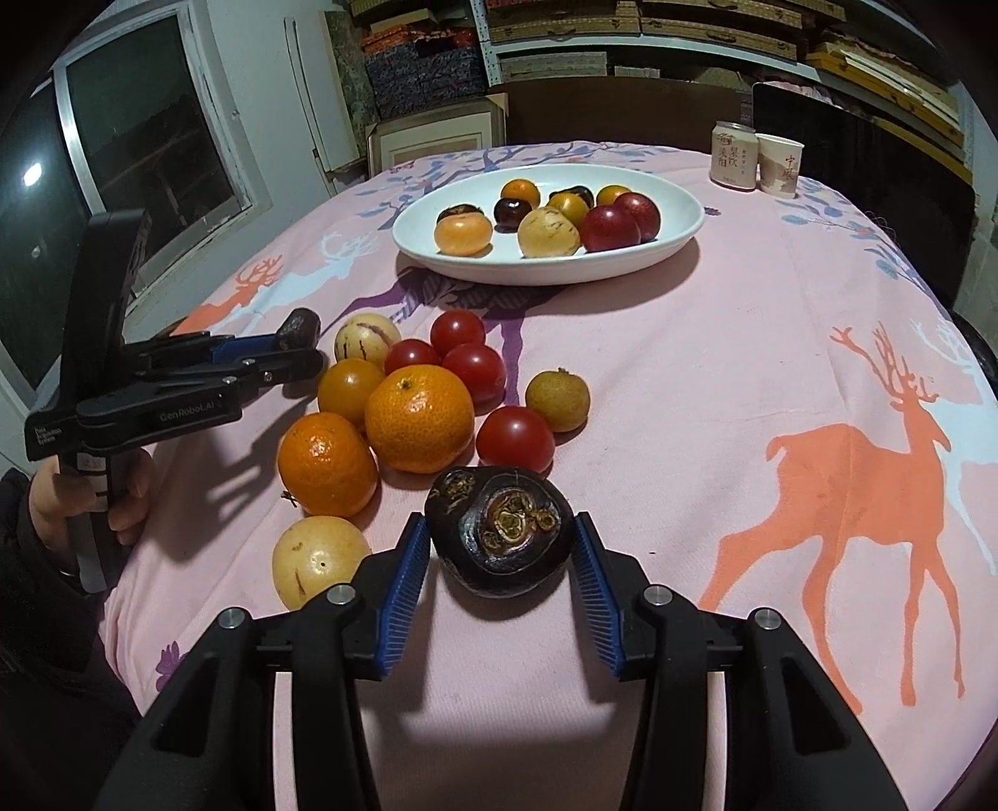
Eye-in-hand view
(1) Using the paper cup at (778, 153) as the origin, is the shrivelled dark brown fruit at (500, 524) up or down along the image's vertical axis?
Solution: down
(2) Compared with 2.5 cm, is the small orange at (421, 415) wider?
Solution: yes
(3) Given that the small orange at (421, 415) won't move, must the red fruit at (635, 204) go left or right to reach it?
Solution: left
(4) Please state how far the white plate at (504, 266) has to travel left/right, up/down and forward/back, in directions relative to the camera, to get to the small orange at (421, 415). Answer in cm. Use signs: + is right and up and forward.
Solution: [-3, -9, -6]
